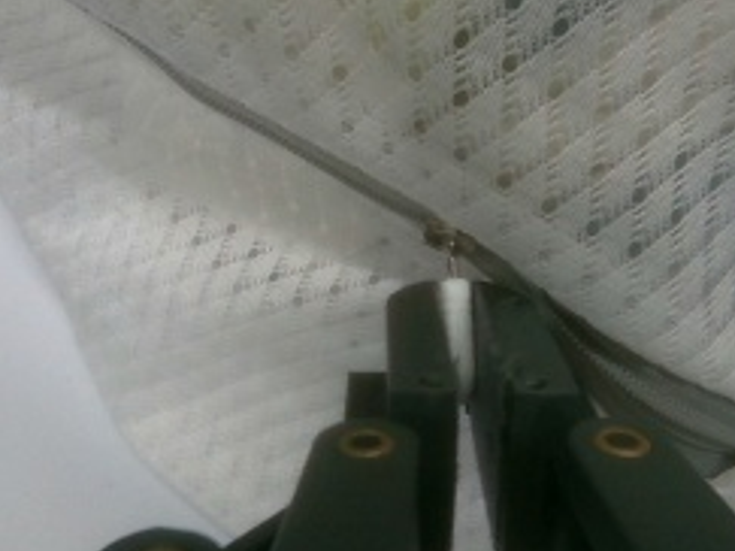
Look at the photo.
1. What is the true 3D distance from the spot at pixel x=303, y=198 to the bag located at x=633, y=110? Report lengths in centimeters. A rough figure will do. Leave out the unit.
6
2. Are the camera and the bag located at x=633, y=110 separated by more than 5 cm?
yes
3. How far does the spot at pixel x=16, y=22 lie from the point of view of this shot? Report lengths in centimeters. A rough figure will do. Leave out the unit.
15
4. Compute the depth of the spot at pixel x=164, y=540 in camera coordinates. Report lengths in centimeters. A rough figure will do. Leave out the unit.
6
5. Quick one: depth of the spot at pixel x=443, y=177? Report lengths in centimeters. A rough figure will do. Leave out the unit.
10
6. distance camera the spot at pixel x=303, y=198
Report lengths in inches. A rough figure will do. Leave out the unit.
5
